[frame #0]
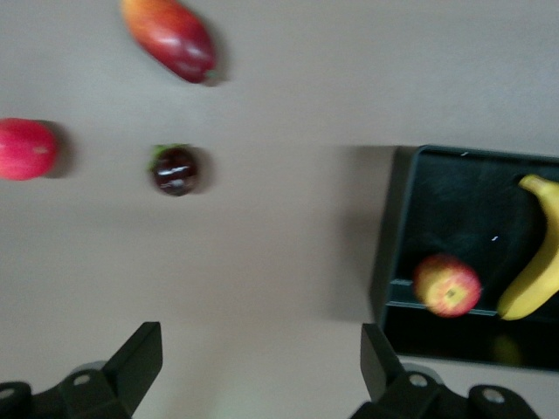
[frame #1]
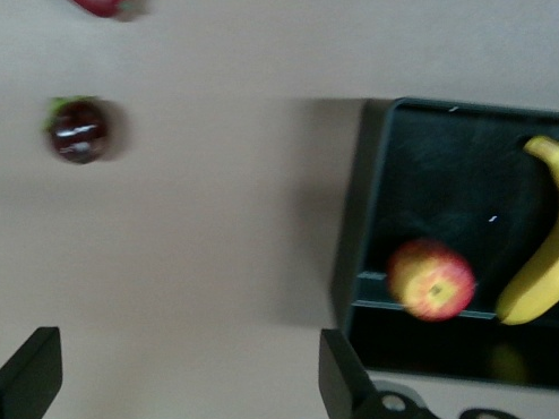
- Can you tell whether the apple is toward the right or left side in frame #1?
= right
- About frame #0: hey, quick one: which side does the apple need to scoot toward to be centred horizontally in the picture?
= left
